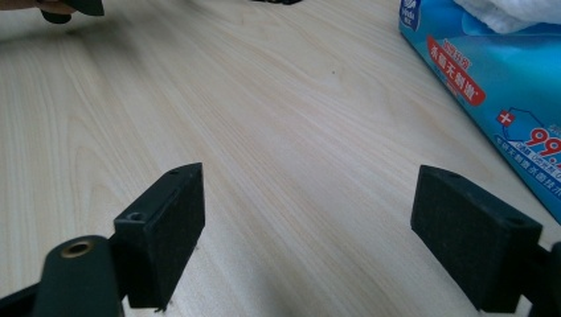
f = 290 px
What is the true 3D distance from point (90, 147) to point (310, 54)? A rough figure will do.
17 cm.

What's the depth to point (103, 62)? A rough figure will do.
27 cm.

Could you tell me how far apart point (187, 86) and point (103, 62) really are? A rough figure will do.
11 cm.

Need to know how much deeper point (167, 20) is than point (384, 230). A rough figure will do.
17 cm.

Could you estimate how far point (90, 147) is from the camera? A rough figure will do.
20 cm.

